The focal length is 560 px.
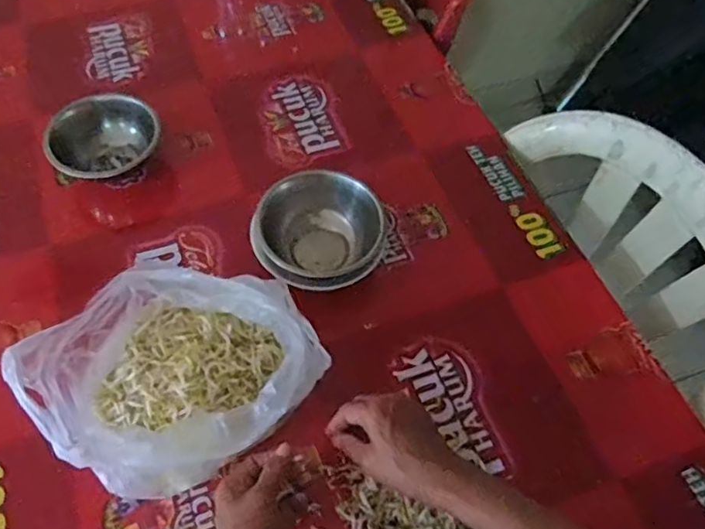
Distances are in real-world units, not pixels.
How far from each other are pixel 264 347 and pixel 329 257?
15.6cm

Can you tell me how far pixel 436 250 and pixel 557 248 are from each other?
14.2cm

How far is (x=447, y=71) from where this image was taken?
2.801ft

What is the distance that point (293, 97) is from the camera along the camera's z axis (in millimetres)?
807

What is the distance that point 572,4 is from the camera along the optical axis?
177.7 cm

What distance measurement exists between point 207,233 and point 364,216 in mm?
187

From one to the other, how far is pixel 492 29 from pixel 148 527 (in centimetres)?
191.7

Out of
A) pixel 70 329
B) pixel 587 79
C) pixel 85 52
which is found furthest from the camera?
pixel 587 79

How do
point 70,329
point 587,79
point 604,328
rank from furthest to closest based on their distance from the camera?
point 587,79, point 604,328, point 70,329

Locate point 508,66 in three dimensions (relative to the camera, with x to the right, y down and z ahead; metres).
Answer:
(0.544, -0.692, 2.006)

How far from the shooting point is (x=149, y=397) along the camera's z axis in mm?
508

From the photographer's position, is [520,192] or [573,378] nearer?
[573,378]

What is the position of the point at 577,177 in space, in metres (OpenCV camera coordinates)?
(0.296, -0.115, 0.766)

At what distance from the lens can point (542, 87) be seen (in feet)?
6.488

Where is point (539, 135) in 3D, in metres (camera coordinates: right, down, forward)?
(0.252, -0.174, 0.778)

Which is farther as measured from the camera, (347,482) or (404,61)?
(404,61)

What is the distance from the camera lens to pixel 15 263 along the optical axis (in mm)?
627

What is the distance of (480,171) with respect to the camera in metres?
0.759

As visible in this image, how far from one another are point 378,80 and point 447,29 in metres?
0.152

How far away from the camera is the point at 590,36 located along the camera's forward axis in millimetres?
1811

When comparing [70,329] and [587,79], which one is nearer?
[70,329]

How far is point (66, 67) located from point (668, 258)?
33.73 inches

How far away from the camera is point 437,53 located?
0.864 m
